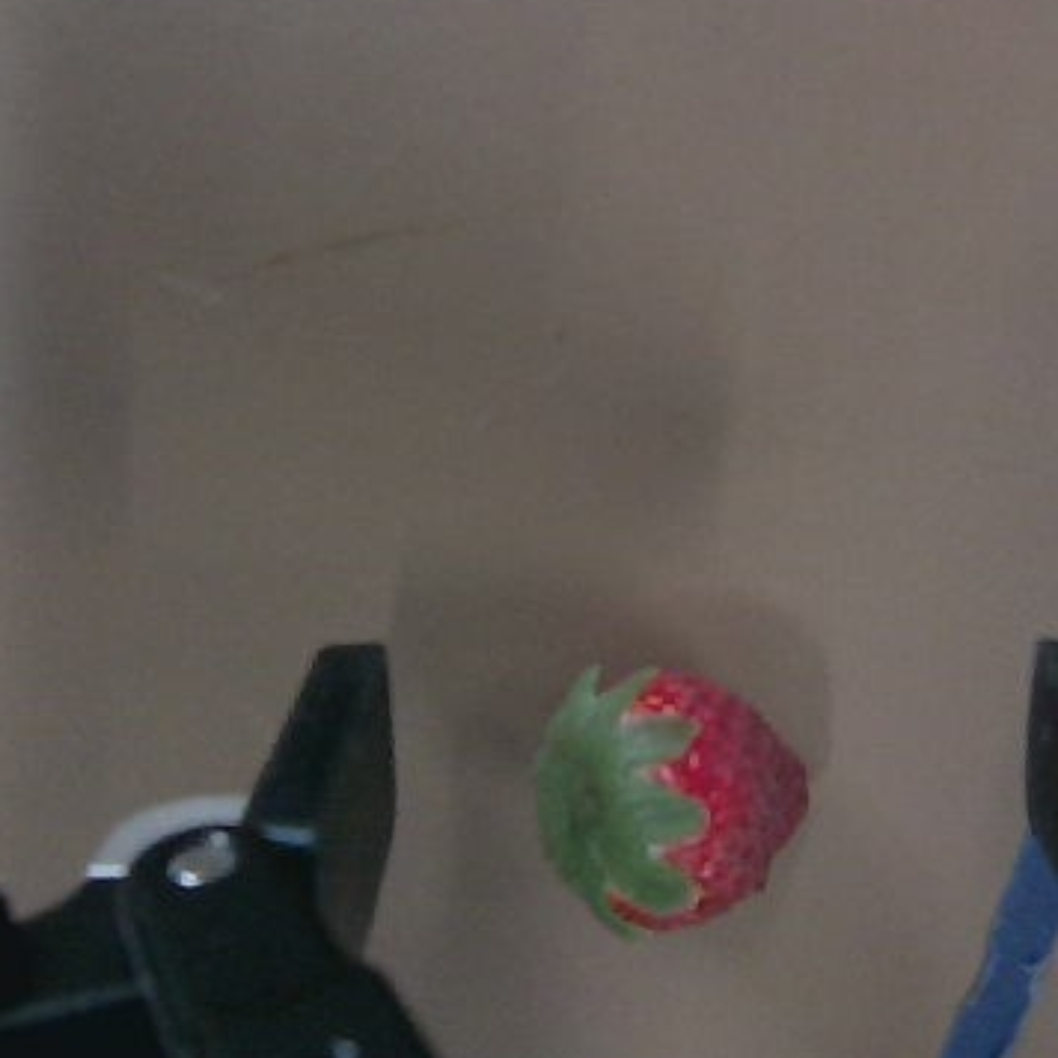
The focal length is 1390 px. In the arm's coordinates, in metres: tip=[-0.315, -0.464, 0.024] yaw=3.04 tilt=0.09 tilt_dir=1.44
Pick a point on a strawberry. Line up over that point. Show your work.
Strawberry: at (676, 792)
Going straight down, the gripper lands at: (705, 663)
Gap right in the picture: about -0.004 m
Gap up in the picture: about -0.009 m
Picture right, in the arm's axes = (cos(yaw), sin(yaw)) = (cos(3.04), sin(3.04)) = (-0.995, 0.101)
Picture up, in the arm's axes = (-sin(yaw), cos(yaw)) = (-0.101, -0.995)
Move = gap right * picture right + gap up * picture up = -0.004 * (-0.995, 0.101) + (-0.009) * (-0.101, -0.995) = (0.005, 0.009) m
Target = tip + move = (-0.315, -0.464) + (0.005, 0.009) = (-0.310, -0.455) m
Distance to move = sqrt(0.005^2 + 0.009^2) = 0.010 m
Lined up before the move (within 0.02 m)? 0.010 < 0.02, so yes
